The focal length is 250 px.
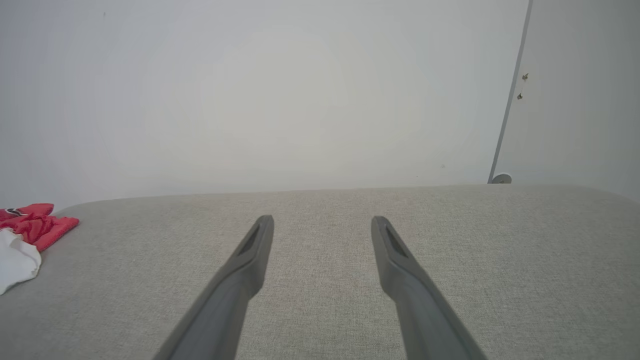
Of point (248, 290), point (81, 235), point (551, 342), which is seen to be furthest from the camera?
point (81, 235)

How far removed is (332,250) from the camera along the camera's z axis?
11.20 inches

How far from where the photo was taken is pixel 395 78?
474 mm

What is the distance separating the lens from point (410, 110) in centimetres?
50.1

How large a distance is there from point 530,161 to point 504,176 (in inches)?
2.48

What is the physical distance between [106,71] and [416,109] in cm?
68.2

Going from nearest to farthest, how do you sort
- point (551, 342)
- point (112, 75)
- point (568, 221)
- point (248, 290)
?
point (248, 290) → point (551, 342) → point (568, 221) → point (112, 75)

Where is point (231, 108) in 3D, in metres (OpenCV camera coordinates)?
(-0.198, -0.201, 0.548)

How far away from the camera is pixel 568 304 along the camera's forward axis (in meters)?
0.20

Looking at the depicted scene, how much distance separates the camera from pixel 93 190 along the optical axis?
732 mm

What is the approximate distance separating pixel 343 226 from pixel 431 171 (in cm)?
34.6

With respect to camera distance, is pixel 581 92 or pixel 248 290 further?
pixel 581 92

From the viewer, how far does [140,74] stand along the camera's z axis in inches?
20.86

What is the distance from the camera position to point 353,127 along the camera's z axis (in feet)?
1.76

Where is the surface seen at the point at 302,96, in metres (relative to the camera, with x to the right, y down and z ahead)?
(-0.038, -0.215, 0.516)

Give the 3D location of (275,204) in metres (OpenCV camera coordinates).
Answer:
(-0.072, 0.009, 0.400)

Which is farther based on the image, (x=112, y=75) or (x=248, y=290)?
(x=112, y=75)

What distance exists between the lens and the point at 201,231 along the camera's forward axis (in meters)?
0.35

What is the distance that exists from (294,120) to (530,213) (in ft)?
1.46

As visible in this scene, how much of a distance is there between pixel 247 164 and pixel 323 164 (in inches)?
7.52

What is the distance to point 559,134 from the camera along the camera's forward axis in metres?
0.53

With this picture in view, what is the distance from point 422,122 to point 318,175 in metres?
0.26

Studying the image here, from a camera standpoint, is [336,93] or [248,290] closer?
[248,290]
